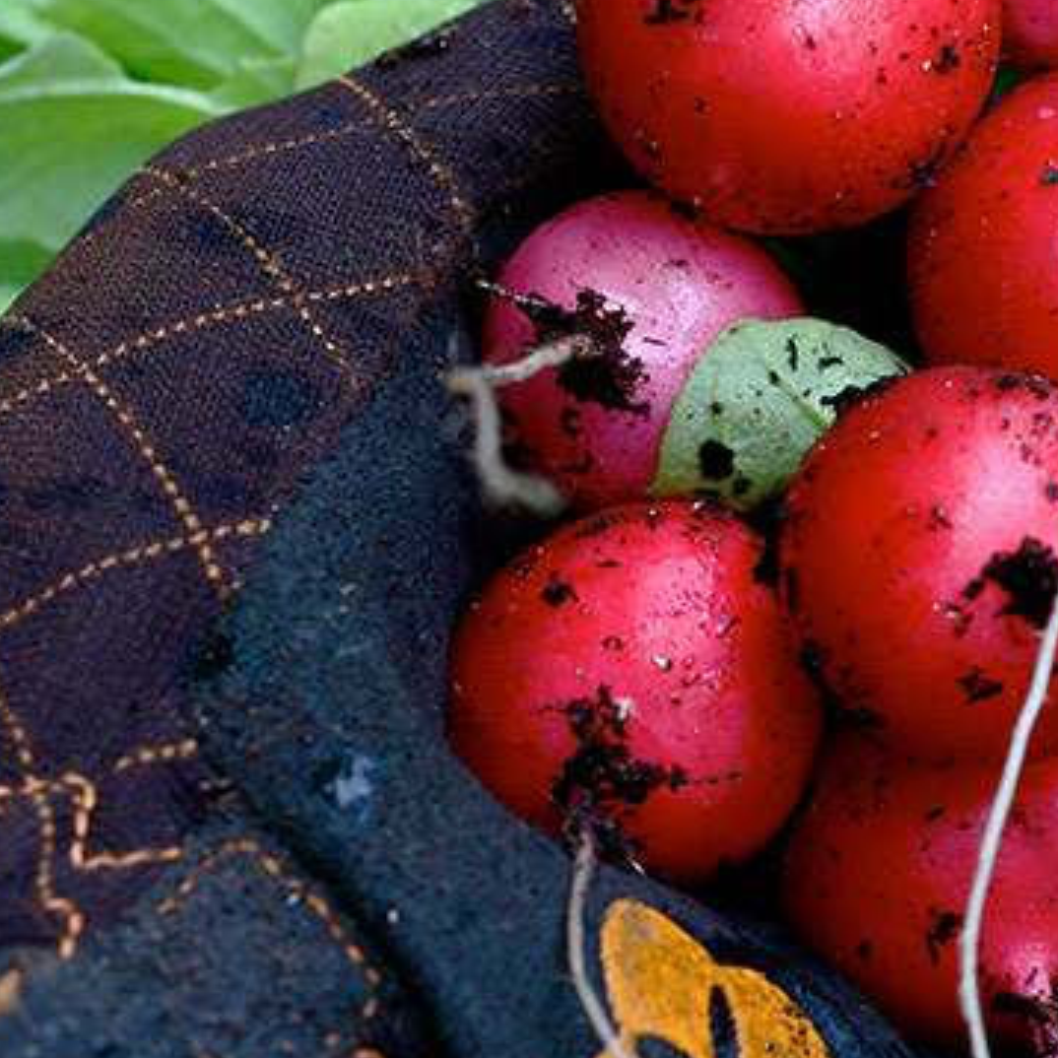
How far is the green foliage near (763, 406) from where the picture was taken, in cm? 21.8
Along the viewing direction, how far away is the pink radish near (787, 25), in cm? 21.3
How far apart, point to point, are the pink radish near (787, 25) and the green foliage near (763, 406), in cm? 2.6
